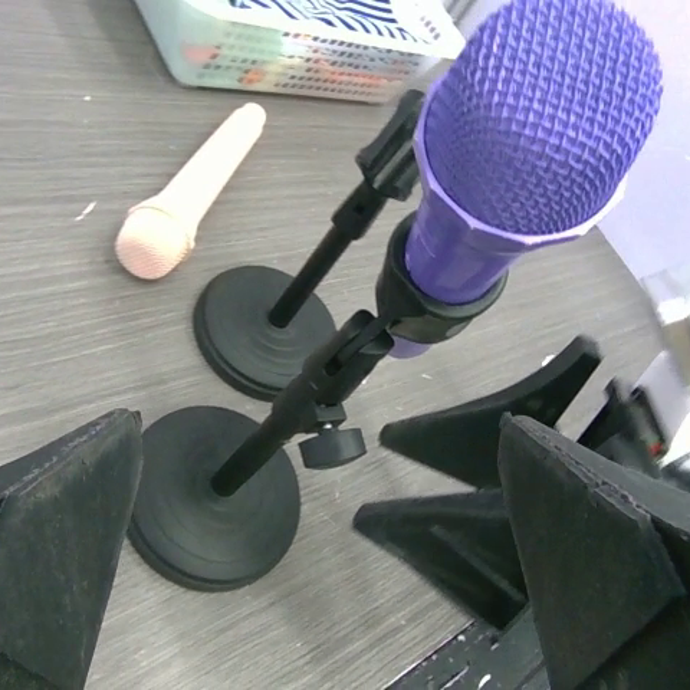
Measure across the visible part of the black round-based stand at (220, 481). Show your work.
Physical size ≈ 10.9 cm
Opposite edges: (204, 589), (231, 412)
Apparent size = √((231 − 204)² + (589 − 412)²) = 179 px
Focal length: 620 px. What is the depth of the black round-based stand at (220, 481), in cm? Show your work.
Distance = focal length × physical size ÷ apparent size = 620 × 10.9 ÷ 179 = 37.8 cm
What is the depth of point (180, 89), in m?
0.568
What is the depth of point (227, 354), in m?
0.423
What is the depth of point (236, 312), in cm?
44.0
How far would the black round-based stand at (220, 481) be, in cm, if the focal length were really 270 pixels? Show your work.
Distance = focal length × physical size ÷ apparent size = 270 × 10.9 ÷ 179 = 16.4 cm
